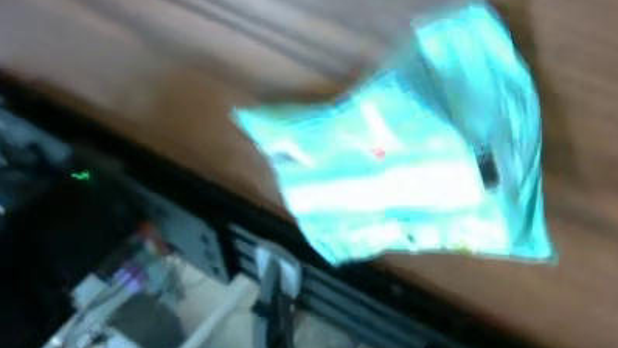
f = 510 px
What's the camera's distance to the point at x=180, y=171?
approximately 31.9 centimetres
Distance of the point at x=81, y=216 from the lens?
approximately 30.2 centimetres
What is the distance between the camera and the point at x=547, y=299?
approximately 20.3 centimetres
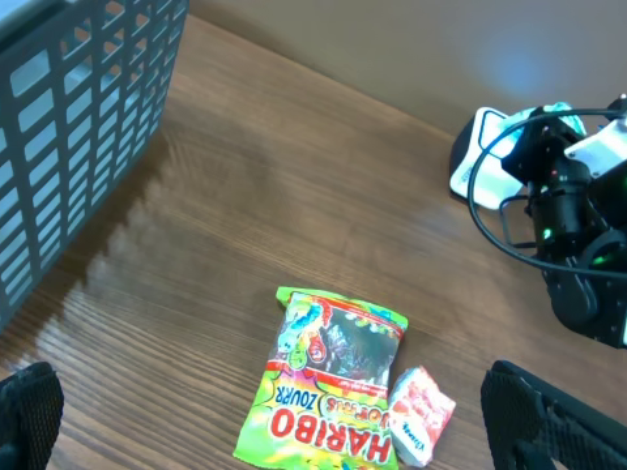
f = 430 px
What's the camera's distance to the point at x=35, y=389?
approximately 8.1 centimetres
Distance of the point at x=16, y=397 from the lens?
approximately 7.5 centimetres
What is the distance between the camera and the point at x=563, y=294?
approximately 40.4 centimetres
